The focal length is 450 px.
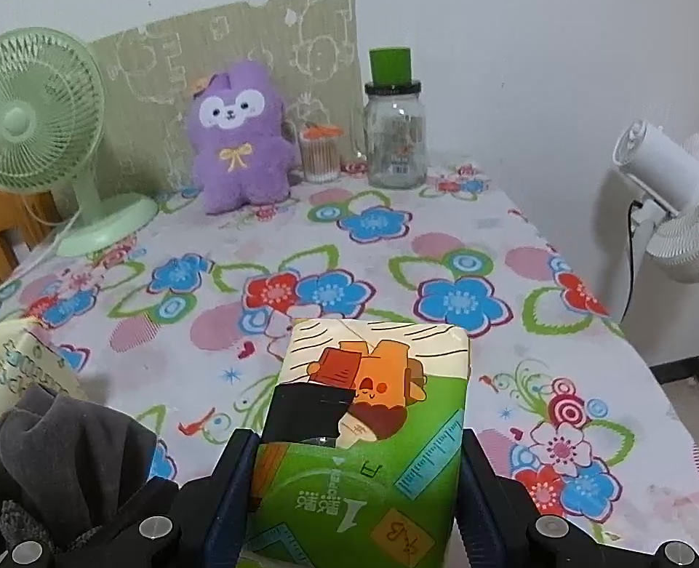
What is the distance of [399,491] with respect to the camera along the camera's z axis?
0.094 metres

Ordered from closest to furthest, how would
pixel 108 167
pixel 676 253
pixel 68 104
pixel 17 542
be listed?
pixel 17 542, pixel 68 104, pixel 676 253, pixel 108 167

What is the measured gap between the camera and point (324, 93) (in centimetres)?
64.1

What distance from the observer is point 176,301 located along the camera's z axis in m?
0.407

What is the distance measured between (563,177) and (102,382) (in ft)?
2.526

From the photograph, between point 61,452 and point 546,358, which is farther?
point 546,358

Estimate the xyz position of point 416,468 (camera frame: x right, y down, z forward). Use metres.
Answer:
(0.016, 0.043, 0.097)

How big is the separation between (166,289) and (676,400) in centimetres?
136.3

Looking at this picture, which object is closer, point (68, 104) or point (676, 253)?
point (68, 104)

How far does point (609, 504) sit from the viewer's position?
195mm

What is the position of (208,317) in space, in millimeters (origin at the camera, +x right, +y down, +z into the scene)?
(-124, 28, 380)

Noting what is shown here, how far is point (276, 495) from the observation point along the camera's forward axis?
0.320 ft

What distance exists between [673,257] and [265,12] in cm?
71.9

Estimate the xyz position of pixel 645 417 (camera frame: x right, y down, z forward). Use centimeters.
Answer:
(19.7, 8.4, 24.0)

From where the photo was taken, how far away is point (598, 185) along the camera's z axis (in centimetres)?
74.2

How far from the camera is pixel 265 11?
56.3 cm

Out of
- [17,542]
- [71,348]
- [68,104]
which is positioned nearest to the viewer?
[17,542]

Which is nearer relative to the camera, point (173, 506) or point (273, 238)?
point (173, 506)

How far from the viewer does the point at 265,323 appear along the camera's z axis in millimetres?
365

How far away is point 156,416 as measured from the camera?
0.285 m

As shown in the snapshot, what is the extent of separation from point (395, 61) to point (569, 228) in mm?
494

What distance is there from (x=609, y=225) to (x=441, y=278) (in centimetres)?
60.4

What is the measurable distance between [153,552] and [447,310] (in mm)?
314
